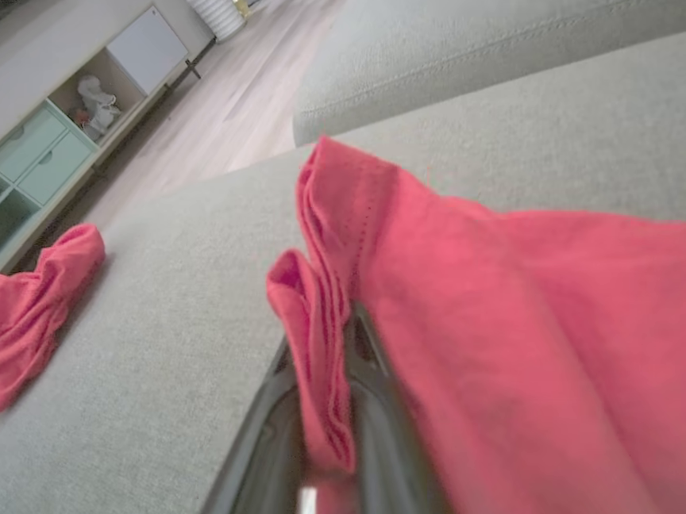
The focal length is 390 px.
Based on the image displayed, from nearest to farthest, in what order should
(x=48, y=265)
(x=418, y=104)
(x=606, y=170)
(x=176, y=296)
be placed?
(x=606, y=170)
(x=176, y=296)
(x=48, y=265)
(x=418, y=104)

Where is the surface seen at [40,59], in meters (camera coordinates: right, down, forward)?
(-1.699, -1.111, 2.140)

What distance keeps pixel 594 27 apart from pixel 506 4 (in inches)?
3.31

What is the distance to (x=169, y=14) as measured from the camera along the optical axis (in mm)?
2882

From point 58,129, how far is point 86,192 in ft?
1.694

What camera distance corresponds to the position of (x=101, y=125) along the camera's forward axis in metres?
2.263

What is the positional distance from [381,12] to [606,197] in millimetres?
454

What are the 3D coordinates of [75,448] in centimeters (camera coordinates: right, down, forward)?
(-16.3, 11.7, 22.1)

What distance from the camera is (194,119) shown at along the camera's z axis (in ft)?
6.866

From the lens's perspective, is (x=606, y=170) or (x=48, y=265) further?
(x=48, y=265)

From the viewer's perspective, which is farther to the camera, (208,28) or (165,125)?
(208,28)

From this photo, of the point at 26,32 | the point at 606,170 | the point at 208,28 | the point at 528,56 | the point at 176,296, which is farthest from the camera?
the point at 208,28

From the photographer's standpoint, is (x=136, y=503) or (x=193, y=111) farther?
(x=193, y=111)

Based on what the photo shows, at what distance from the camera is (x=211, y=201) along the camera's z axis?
375 mm

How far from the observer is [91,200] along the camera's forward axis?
2.157 meters

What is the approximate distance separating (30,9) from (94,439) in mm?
2898

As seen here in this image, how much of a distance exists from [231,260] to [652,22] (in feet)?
1.267

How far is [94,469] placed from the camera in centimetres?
20.1

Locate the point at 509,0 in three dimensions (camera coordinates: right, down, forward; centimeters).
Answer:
(15.8, -24.4, 38.8)

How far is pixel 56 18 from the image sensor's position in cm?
223.7

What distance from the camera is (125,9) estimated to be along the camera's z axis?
102.21 inches

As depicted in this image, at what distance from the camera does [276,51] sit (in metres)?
2.146

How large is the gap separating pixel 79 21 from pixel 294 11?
1.309m
